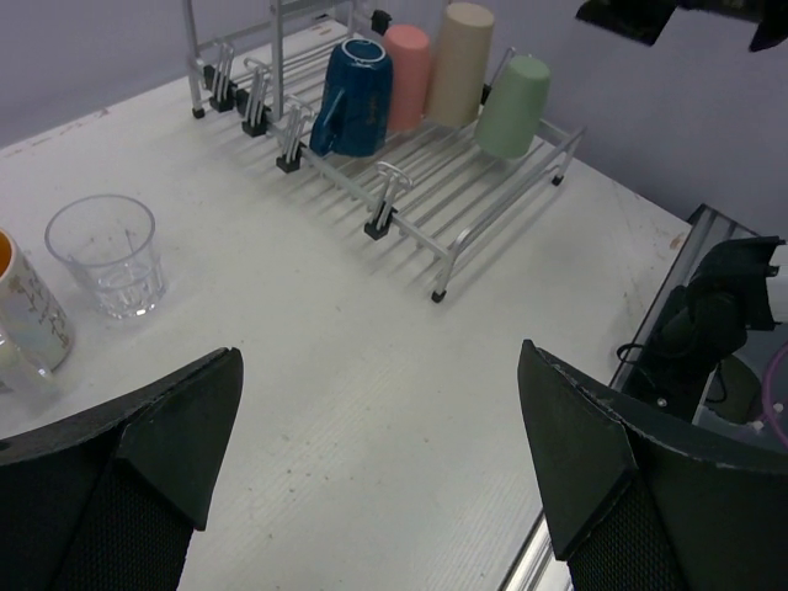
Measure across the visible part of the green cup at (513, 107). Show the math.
True span ≈ 6.9 cm
Edge pixels: (488, 96), (539, 118)
Span in pixels = sqrt((539 - 488)^2 + (118 - 96)^2) = 56 px
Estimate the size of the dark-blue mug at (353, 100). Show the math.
True span ≈ 12.2 cm
Edge pixels: (345, 154), (364, 40)
Span in pixels = sqrt((364 - 345)^2 + (154 - 40)^2) = 116 px
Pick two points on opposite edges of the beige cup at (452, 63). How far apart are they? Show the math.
True span ≈ 6.7 cm
Edge pixels: (433, 60), (485, 69)
Span in pixels = sqrt((485 - 433)^2 + (69 - 60)^2) = 53 px
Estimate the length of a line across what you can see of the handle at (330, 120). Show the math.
True span ≈ 7.5 cm
Edge pixels: (315, 153), (344, 90)
Span in pixels = sqrt((344 - 315)^2 + (153 - 90)^2) = 69 px
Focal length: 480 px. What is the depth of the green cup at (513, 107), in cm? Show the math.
Depth = focal length * true span / span in pixels = 480 * 6.9 / 56 = 59.1 cm
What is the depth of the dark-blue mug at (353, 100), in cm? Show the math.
Depth = focal length * true span / span in pixels = 480 * 12.2 / 116 = 50.5 cm
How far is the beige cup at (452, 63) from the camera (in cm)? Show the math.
Depth = focal length * true span / span in pixels = 480 * 6.7 / 53 = 60.7 cm
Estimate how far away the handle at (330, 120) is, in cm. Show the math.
Depth = focal length * true span / span in pixels = 480 * 7.5 / 69 = 52.2 cm
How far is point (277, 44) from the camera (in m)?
0.46
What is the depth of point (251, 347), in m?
0.46
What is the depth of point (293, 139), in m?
0.52
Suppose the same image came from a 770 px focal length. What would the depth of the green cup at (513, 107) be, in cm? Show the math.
Depth = focal length * true span / span in pixels = 770 * 6.9 / 56 = 94.9 cm
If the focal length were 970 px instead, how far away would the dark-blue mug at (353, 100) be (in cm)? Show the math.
Depth = focal length * true span / span in pixels = 970 * 12.2 / 116 = 102.0 cm
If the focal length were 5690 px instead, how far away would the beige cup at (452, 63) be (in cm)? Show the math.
Depth = focal length * true span / span in pixels = 5690 * 6.7 / 53 = 719.3 cm
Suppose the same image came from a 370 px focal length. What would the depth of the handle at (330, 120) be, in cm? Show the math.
Depth = focal length * true span / span in pixels = 370 * 7.5 / 69 = 40.2 cm
